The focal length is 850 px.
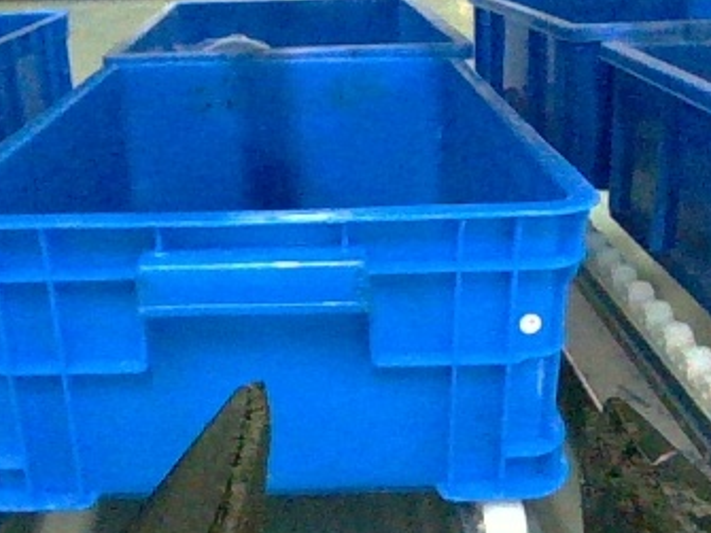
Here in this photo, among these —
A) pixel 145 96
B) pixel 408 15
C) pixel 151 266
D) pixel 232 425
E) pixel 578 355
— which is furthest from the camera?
pixel 408 15

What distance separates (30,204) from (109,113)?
0.225 m

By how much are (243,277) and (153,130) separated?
451 mm

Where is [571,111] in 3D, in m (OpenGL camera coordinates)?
(0.217, 0.157, -0.863)

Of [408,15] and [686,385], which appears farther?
[408,15]

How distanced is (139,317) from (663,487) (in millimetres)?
340

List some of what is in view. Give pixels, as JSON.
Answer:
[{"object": "ribbed blue container", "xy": [253, 245]}]

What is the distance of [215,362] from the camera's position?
1.351ft

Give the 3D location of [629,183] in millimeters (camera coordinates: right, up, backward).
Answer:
(252, 77, -797)

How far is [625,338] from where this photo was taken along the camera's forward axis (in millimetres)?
698

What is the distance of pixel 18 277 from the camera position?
0.383 m

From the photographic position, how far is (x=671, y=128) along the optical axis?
0.689m

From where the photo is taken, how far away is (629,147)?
78.5cm

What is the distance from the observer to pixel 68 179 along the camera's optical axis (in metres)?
0.604

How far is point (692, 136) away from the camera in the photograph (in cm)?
65.2

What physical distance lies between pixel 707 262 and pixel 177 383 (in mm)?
429

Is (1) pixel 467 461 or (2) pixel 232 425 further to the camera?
(1) pixel 467 461

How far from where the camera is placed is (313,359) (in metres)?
0.416
